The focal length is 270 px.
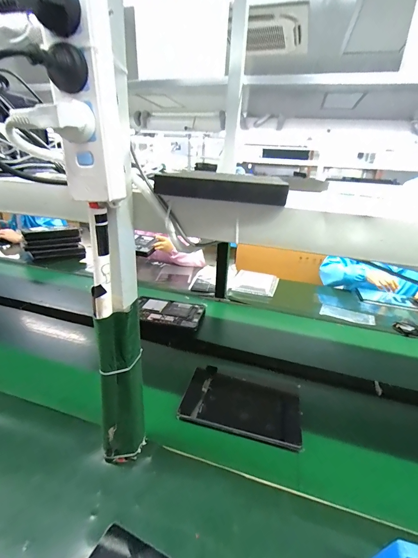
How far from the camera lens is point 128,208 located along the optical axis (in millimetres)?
339

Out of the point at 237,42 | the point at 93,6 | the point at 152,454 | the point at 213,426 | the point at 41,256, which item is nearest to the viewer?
the point at 93,6

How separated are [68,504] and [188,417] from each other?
0.769 feet

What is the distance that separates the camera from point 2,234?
6.496 ft

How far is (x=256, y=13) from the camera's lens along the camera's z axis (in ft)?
6.67

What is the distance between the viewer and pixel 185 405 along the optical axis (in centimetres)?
59.8

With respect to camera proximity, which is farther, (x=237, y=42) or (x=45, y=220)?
(x=45, y=220)

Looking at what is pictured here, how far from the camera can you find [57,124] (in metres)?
0.24

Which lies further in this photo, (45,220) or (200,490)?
(45,220)

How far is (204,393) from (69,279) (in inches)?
40.84

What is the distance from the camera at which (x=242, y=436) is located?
544 millimetres

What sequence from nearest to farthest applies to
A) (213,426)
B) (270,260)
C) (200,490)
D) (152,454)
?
(200,490)
(152,454)
(213,426)
(270,260)

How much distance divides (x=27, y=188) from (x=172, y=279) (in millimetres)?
945

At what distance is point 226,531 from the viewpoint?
1.307ft

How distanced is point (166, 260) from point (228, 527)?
4.078ft

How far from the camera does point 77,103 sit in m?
0.26

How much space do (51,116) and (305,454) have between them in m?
0.65

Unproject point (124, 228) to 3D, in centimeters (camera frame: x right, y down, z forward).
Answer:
(-10.7, -6.4, 34.7)

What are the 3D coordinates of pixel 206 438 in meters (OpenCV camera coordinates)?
(-0.004, 0.319, 0.548)

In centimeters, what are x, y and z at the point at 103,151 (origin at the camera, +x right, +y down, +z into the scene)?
(-10.6, -12.8, 27.5)

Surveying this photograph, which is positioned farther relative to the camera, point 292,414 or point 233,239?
point 292,414

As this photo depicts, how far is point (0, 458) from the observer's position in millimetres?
486

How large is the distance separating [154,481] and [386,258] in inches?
18.88
